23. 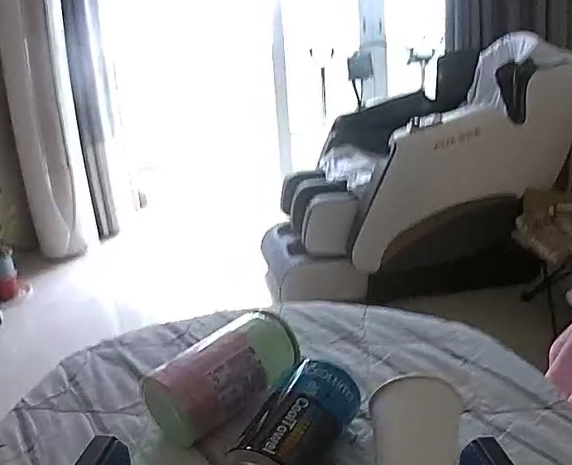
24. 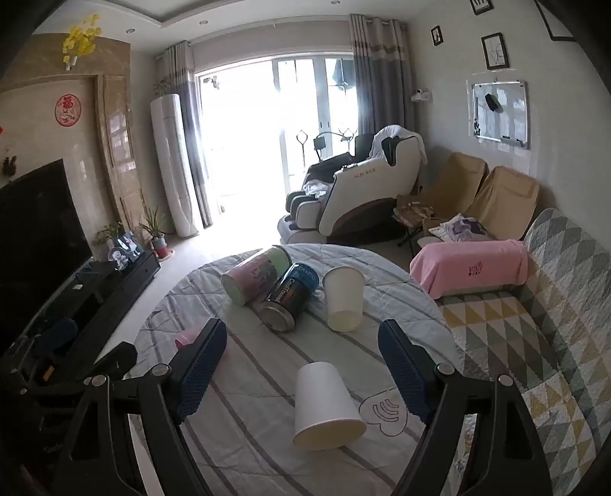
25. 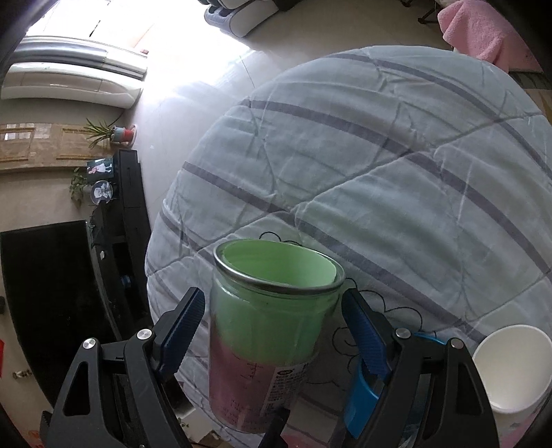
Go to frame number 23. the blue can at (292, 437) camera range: 0.31 m
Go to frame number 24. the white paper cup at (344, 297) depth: 0.34 m
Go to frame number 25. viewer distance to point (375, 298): 0.11 m
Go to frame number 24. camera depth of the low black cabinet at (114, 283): 1.37 m
